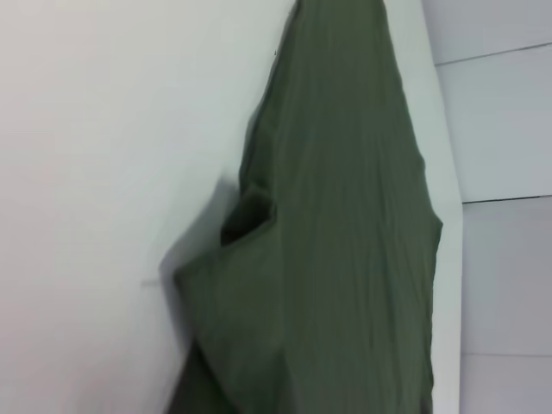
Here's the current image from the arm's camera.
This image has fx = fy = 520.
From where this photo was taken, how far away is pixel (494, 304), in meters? Depth: 1.065 m.
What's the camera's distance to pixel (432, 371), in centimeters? That's 68.7 cm.
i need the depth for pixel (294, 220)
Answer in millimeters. It's roughly 322 mm from the lens.
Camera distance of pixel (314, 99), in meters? Looks like 0.376 m.
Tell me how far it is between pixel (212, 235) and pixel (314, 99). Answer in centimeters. 17.7 cm
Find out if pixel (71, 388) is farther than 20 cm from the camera no
